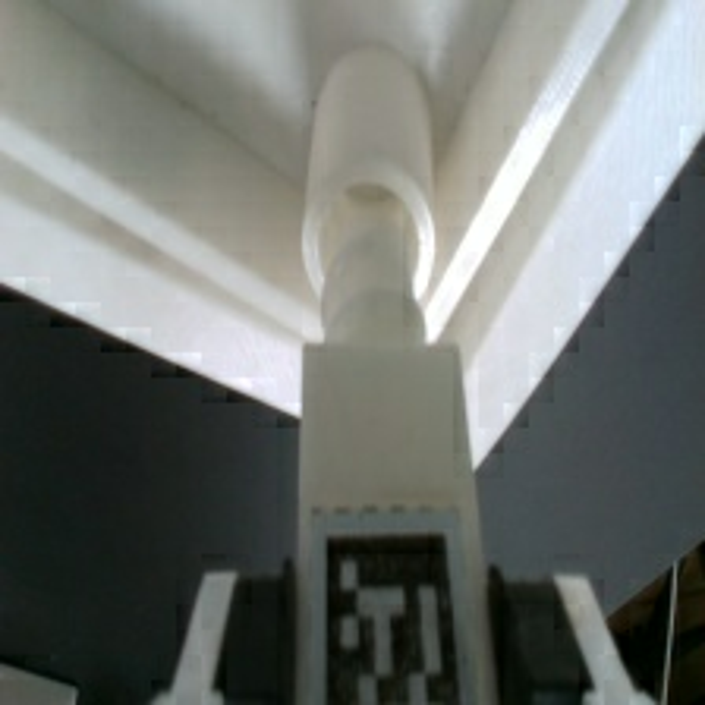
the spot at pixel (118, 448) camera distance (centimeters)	22.0
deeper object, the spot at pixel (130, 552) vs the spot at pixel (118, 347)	spot at pixel (130, 552)
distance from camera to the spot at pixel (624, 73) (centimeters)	10.2
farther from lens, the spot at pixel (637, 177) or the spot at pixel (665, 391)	spot at pixel (665, 391)
